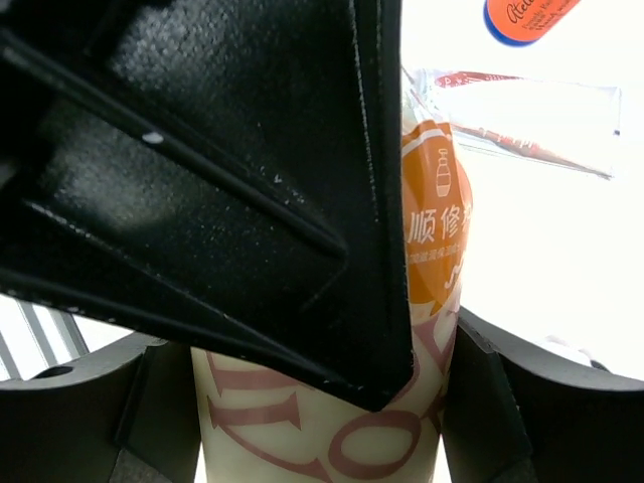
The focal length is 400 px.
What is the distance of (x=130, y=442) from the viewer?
7.5 centimetres

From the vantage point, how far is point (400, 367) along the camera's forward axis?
7.5cm

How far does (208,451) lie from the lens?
0.326 feet

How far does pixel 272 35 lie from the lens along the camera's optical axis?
0.161 feet

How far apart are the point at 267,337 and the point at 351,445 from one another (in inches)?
1.53

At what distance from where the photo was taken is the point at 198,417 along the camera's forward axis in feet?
0.334

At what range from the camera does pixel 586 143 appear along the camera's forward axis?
311mm

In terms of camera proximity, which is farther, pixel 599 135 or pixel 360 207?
pixel 599 135

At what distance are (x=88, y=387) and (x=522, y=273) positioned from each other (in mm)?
315

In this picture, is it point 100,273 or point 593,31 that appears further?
point 593,31

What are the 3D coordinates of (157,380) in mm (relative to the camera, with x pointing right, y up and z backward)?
(-38, -30, -87)

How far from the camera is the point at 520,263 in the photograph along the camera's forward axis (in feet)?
1.020

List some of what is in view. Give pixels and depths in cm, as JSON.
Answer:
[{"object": "silver tube", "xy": [513, 111], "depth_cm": 29.0}]

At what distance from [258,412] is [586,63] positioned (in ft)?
1.215

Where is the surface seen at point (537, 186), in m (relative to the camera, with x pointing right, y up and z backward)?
(0.169, 0.047, -0.312)

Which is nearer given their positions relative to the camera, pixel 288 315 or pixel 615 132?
pixel 288 315

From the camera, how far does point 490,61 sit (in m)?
0.313
